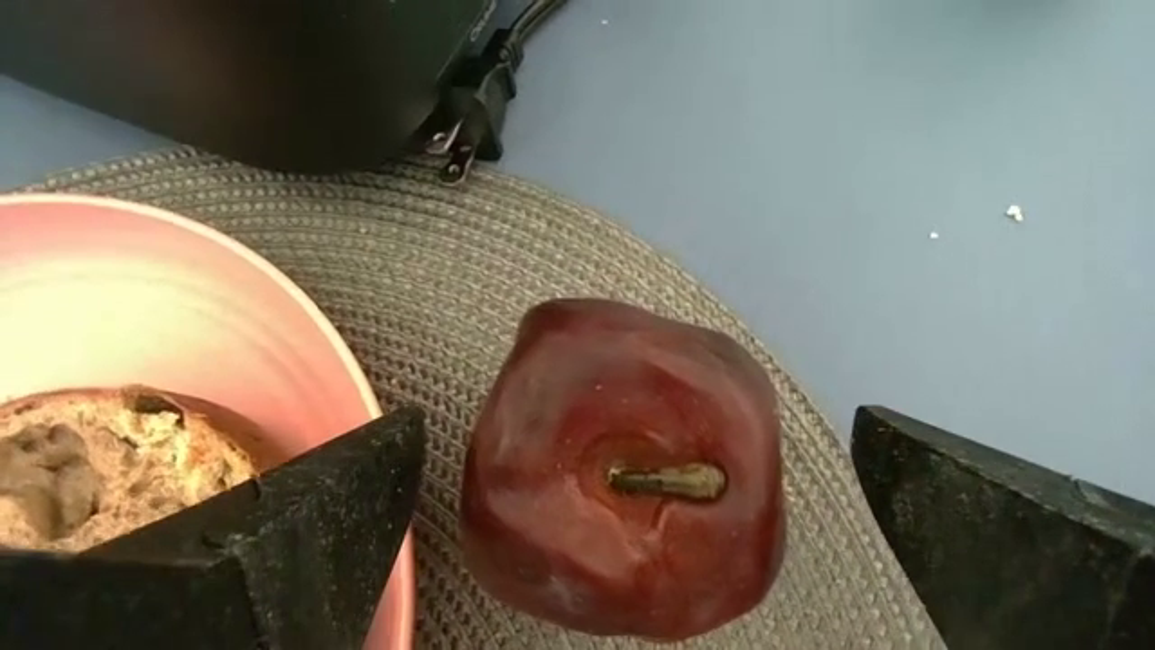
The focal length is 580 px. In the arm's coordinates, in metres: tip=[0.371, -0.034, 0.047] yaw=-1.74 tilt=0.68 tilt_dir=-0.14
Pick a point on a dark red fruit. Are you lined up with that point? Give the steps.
Dark red fruit: at (621, 473)
Going straight down, the gripper lands at: (636, 425)
Offset right in the picture ~ -0.003 m
Offset up in the picture ~ -0.010 m
Picture right, in the arm's axes = (cos(yaw), sin(yaw)) = (cos(-1.74), sin(-1.74)) = (-0.168, -0.986)
Picture up, in the arm's axes = (-sin(yaw), cos(yaw)) = (0.986, -0.168)
Move = offset right * picture right + offset up * picture up = -0.003 * (-0.168, -0.986) + (-0.010) * (0.986, -0.168) = (-0.009, 0.005) m
Goal = tip + move = (0.371, -0.034) + (-0.009, 0.005) = (0.362, -0.029) m
Length of the move = sqrt((-0.009)**2 + 0.005**2) = 0.010 m
Lined up (within 0.02 m)? 0.010 < 0.02, so yes
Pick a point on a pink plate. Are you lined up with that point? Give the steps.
Pink plate: at (163, 325)
Going straight down, the gripper lands at: (636, 425)
Offset right in the picture ~ -0.128 m
Offset up in the picture ~ 0.034 m
Picture right, in the arm's axes = (cos(yaw), sin(yaw)) = (cos(-1.74), sin(-1.74)) = (-0.168, -0.986)
Picture up, in the arm's axes = (-sin(yaw), cos(yaw)) = (0.986, -0.168)
Move = offset right * picture right + offset up * picture up = -0.128 * (-0.168, -0.986) + 0.034 * (0.986, -0.168) = (0.055, 0.120) m
Goal = tip + move = (0.371, -0.034) + (0.055, 0.120) = (0.426, 0.086) m
Length of the move = sqrt(0.055**2 + 0.120**2) = 0.132 m
Lined up (within 0.02 m)? 0.132 >= 0.02, so no
